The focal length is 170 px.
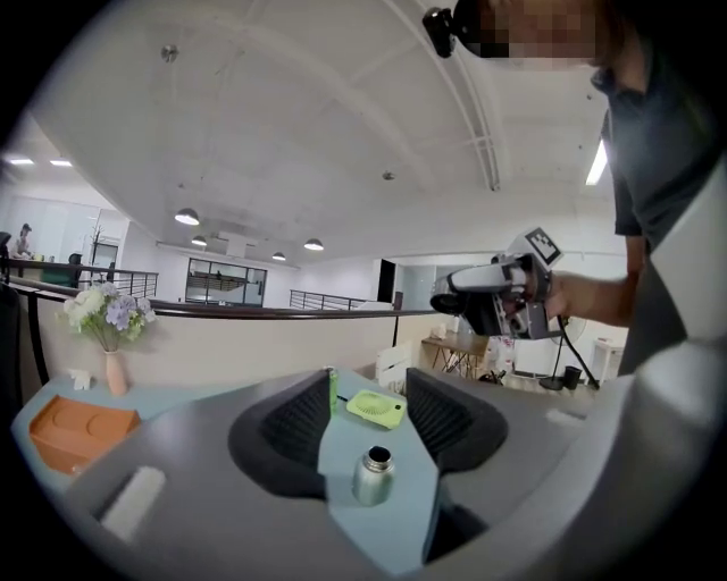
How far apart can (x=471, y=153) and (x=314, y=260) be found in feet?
16.090

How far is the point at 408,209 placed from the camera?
3684 millimetres

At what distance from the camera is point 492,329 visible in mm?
214

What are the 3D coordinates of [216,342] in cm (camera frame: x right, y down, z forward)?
(-49.2, 18.4, 47.2)

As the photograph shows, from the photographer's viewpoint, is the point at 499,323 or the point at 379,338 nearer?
the point at 499,323

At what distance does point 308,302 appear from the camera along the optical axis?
542.8cm

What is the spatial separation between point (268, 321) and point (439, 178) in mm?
3691

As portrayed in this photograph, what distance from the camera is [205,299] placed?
14.853ft

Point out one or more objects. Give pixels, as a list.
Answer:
- cup (372, 478)

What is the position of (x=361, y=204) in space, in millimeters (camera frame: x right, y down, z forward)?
(48, -2071, 3950)

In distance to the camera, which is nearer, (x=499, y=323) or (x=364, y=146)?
(x=499, y=323)

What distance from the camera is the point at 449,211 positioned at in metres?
3.142

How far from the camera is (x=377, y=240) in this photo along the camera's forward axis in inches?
163.73

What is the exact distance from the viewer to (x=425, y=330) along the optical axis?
1.611m

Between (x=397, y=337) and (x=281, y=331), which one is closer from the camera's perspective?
(x=281, y=331)

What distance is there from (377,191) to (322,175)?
4.031 feet

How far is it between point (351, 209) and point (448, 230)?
94.65 inches

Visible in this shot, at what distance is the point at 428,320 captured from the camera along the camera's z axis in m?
1.672
